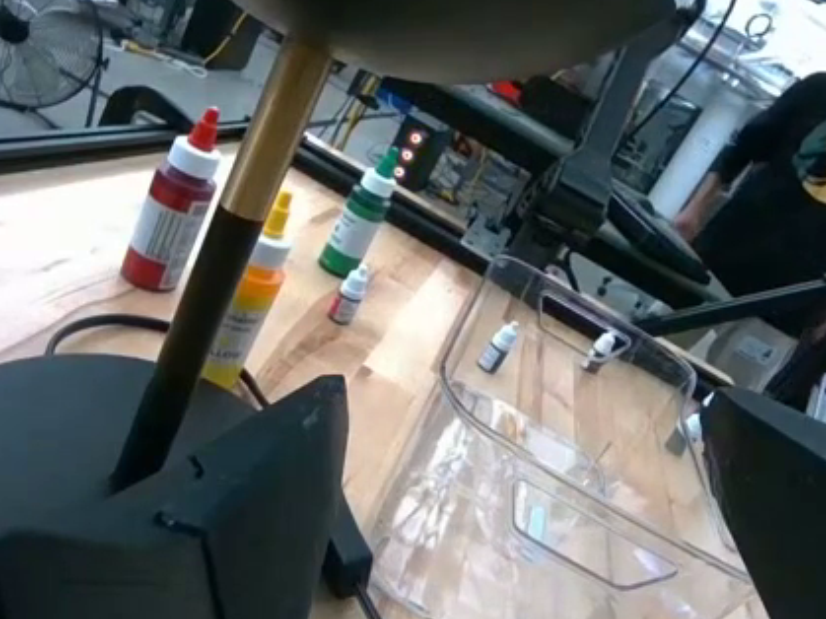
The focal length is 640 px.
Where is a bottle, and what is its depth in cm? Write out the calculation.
Position in the image: (182, 188)
Opposite edges: (145, 289), (213, 106)
Apparent size = sqrt((213 - 145)**2 + (289 - 106)**2) = 195 px
Actual size ~ 12.7 cm
Distance = focal length * actual size / apparent size = 640 * 12.7 / 195 = 41.7 cm
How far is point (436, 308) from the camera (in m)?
0.619
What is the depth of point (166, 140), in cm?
62.8
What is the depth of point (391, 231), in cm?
75.6
